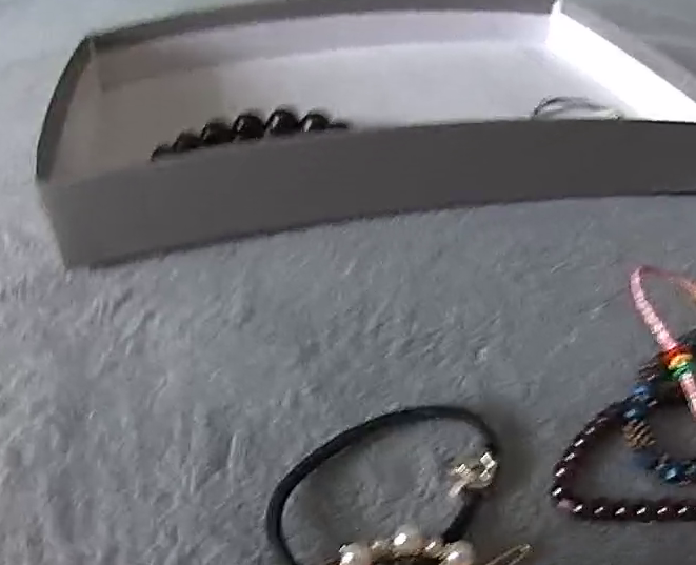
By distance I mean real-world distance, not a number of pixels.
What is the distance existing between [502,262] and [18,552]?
0.171 metres

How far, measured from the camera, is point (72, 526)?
0.138 meters

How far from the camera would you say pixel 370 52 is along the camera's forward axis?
374 millimetres

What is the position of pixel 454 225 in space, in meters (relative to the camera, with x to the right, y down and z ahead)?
(0.038, -0.021, 0.231)

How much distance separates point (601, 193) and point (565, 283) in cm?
6.6

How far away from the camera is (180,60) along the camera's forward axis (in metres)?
0.353

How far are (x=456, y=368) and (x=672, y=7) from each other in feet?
2.039

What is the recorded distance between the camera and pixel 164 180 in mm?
199

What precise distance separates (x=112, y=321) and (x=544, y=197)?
6.51 inches

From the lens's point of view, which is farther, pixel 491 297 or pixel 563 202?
pixel 563 202

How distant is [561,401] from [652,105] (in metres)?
0.228

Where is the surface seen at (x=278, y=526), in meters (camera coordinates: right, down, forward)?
(-0.016, 0.054, 0.137)

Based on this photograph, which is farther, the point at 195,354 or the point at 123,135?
the point at 123,135

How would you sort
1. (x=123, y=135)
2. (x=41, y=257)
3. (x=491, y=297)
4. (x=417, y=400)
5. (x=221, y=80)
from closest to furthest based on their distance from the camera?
(x=417, y=400)
(x=491, y=297)
(x=41, y=257)
(x=123, y=135)
(x=221, y=80)

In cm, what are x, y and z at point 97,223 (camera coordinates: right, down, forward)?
(-8.2, -2.2, 20.2)

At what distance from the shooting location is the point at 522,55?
38.0 centimetres

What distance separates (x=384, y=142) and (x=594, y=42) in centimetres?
22.7

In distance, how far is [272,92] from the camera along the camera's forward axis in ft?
1.074

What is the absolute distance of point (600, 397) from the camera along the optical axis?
17.0 cm

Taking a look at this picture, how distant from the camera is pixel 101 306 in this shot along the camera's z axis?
201 mm

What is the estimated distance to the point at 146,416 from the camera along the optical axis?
6.47 inches

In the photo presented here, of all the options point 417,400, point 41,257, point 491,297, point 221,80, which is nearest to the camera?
point 417,400
